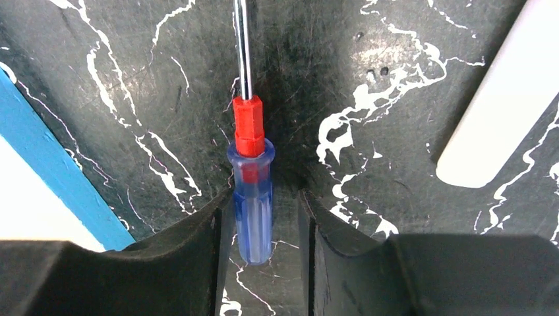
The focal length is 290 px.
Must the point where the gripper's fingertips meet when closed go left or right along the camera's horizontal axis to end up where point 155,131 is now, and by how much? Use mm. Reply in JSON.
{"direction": "left", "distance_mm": 52}

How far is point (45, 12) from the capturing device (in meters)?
0.106

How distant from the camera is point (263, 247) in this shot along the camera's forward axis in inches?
5.99

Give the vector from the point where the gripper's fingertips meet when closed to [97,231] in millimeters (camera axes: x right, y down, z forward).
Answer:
(-100, 24, 19)

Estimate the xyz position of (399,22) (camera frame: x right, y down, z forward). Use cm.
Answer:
(4.2, -4.8, 9.9)

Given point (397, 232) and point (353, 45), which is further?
point (397, 232)

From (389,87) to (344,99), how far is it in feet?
0.059

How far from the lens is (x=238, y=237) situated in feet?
0.500

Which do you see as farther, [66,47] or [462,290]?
[66,47]

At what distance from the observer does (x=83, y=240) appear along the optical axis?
0.188 metres

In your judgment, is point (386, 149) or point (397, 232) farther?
point (397, 232)

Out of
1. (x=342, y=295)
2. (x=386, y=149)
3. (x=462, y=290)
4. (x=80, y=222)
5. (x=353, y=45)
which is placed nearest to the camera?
(x=462, y=290)

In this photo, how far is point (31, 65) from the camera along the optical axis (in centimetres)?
12.0

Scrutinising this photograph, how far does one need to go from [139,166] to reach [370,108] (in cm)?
11.9

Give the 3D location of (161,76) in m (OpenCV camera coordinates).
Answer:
(-0.049, -0.035, 0.118)

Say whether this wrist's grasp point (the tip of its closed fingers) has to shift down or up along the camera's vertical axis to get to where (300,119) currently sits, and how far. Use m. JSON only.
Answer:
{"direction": "up", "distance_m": 0.036}

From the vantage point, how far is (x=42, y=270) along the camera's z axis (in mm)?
31

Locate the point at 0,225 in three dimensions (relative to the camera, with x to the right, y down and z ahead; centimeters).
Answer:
(-18.3, 4.2, 18.5)

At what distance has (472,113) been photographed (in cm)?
10.9

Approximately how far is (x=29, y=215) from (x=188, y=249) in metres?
0.169

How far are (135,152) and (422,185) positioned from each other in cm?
14.6

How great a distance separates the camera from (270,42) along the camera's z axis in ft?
0.350

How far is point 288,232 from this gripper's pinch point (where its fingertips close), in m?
0.037

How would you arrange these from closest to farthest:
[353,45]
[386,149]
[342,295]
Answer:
[342,295], [353,45], [386,149]

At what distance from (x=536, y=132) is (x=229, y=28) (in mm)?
133

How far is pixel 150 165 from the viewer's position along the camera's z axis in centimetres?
14.9
